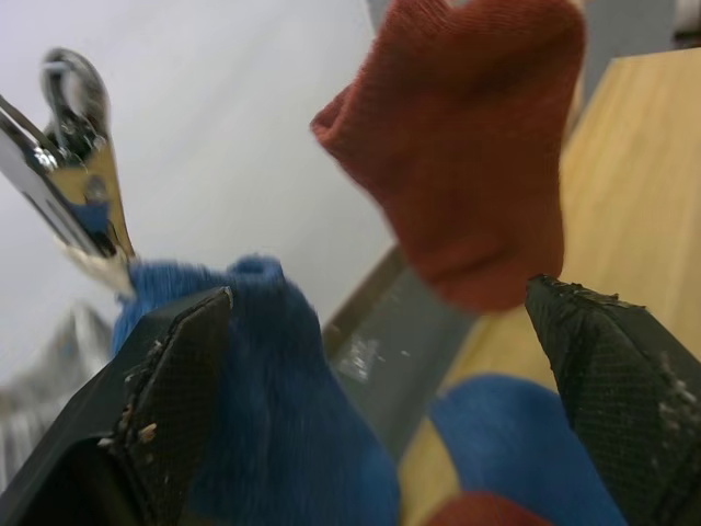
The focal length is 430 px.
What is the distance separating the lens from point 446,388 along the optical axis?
0.264 metres

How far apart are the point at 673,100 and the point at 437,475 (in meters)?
0.355

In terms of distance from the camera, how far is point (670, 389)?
0.061 meters

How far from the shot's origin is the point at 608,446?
73 mm

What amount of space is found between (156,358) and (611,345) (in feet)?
0.246

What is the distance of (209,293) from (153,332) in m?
0.022

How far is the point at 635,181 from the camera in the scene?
0.307 metres

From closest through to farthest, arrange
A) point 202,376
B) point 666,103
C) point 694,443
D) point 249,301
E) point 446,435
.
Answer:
point 694,443
point 202,376
point 249,301
point 446,435
point 666,103

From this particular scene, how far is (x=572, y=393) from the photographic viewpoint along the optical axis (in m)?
0.085

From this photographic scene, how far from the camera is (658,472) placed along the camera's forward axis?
0.205 ft

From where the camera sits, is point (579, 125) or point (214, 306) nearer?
point (214, 306)

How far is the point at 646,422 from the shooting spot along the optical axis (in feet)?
0.211

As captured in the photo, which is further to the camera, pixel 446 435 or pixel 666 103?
pixel 666 103

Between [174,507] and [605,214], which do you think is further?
[605,214]

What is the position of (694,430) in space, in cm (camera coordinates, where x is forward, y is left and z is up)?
(5.7, -4.7, -2.2)

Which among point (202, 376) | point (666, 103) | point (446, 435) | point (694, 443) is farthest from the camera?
point (666, 103)

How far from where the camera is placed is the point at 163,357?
0.068 metres

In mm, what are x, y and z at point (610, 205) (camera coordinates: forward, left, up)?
(301, -186, 40)

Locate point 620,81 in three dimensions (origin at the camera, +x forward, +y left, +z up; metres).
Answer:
(0.401, -0.259, 0.171)

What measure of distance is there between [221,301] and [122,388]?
0.118 feet

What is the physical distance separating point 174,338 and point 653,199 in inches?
12.86

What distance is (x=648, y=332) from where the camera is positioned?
0.070 metres
